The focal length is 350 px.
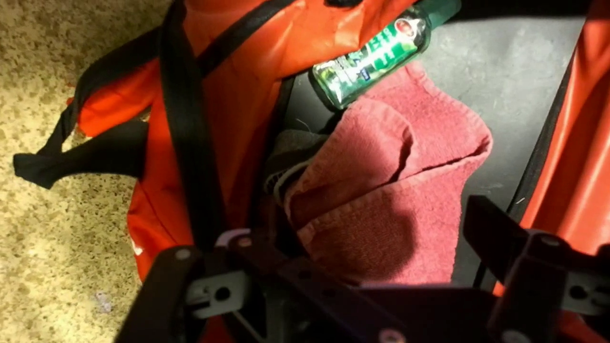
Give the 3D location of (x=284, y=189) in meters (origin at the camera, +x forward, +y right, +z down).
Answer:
(0.258, -0.017, 0.012)

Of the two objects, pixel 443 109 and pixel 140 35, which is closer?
pixel 443 109

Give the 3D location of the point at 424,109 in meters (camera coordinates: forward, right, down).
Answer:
(0.257, 0.086, -0.047)

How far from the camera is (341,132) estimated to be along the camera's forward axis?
240 mm

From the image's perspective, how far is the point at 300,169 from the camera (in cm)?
25.5

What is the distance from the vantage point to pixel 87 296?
0.303 metres

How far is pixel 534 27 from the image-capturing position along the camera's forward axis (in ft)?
0.893

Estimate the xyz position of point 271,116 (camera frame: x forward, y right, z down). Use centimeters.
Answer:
(27.4, -2.8, -4.4)

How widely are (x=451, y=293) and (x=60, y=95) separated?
0.315 m

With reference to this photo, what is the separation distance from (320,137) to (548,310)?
20.7cm

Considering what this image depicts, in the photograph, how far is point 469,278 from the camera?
0.313 meters

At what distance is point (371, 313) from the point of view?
0.075 metres

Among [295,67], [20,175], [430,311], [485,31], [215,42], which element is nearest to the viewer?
[430,311]

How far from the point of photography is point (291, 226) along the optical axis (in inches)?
10.18

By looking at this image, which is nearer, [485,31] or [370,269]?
[370,269]

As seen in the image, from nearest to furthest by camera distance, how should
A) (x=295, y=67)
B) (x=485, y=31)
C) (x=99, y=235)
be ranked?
(x=295, y=67)
(x=485, y=31)
(x=99, y=235)

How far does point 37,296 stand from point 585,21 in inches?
19.80

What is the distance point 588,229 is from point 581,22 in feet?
0.528

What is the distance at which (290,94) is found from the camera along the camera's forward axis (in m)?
0.279

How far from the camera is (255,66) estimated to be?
0.238 metres

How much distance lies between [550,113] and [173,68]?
0.286 meters

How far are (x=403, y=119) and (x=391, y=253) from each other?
0.304ft

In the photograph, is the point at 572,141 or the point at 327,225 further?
the point at 572,141
